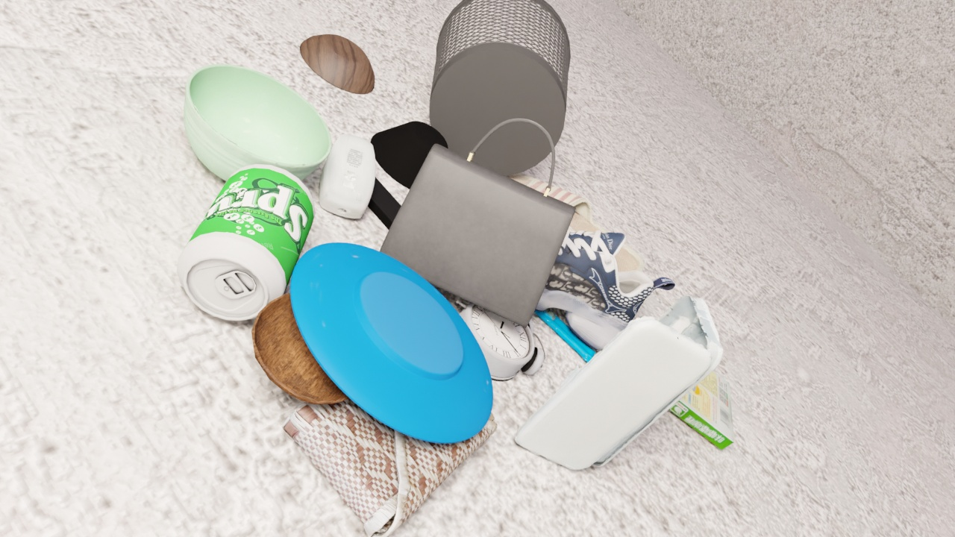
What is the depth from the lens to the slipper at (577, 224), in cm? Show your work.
Opposite edges: (529, 175), (640, 272)
Physical size across the line of sight ≈ 20.8 cm
Apparent size = √((640 − 529)² + (272 − 175)²) = 147 px
Focal length ≈ 680 px
Distance = focal length × physical size / apparent size = 680 × 20.8 / 147 = 96.2 cm
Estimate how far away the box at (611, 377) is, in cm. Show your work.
Opposite edges: (535, 454), (705, 303)
Physical size across the line of sight ≈ 23.0 cm
Apparent size = √((705 − 535)² + (454 − 303)²) = 227 px
Distance = focal length × physical size / apparent size = 680 × 23.0 / 227 = 68.9 cm
